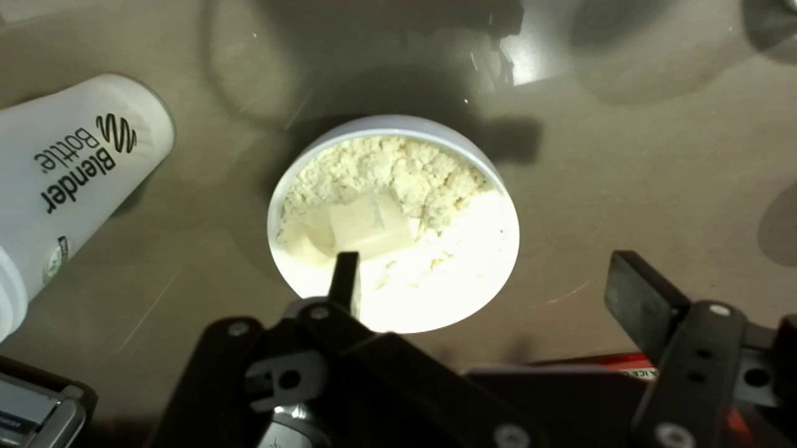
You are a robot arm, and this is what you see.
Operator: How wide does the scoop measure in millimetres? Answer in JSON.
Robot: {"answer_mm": 49}
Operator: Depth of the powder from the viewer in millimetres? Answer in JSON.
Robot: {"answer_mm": 284}
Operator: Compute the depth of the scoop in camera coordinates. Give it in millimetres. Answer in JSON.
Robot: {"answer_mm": 290}
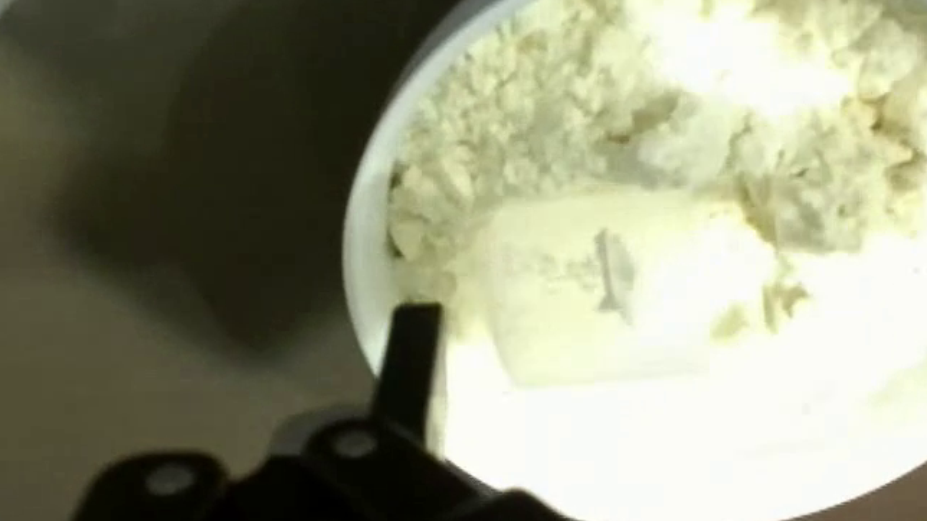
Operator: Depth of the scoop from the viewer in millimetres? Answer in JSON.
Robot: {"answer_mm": 237}
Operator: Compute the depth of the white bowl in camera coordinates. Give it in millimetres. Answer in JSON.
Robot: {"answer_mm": 268}
